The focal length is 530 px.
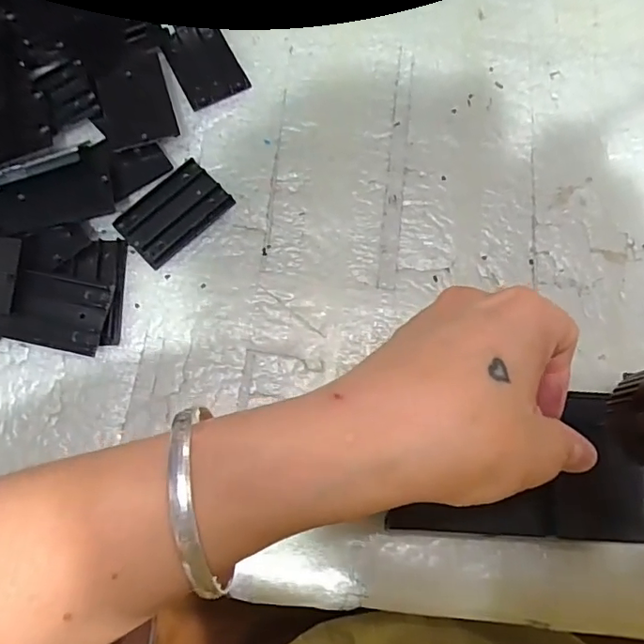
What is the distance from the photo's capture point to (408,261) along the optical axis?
274 millimetres

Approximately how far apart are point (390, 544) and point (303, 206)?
0.17 meters

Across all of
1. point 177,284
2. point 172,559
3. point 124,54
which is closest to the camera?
point 172,559

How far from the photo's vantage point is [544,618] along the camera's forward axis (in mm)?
231

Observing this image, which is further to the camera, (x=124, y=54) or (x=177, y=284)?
(x=124, y=54)

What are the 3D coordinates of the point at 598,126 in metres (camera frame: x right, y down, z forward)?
(0.154, -0.109, 0.297)

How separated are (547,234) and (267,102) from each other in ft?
0.55

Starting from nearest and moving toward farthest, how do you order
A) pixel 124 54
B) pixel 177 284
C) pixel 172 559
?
pixel 172 559 → pixel 177 284 → pixel 124 54

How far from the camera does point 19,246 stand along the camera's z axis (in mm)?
250

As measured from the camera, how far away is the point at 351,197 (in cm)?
28.3

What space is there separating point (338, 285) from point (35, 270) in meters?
0.15

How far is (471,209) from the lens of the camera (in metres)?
0.28

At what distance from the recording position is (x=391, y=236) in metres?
0.28

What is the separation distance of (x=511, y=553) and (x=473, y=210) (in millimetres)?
168

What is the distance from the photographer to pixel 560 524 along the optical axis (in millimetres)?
216

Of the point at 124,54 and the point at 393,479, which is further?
the point at 124,54

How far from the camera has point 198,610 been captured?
1.284 ft

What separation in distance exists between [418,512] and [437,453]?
9.7 centimetres

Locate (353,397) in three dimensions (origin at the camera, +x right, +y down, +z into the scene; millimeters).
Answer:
(9, 22, 157)

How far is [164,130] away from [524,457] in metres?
0.24

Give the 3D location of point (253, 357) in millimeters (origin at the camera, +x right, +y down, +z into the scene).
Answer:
(-33, 17, 261)

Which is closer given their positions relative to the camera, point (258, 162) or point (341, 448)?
point (341, 448)

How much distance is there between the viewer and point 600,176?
0.29 meters
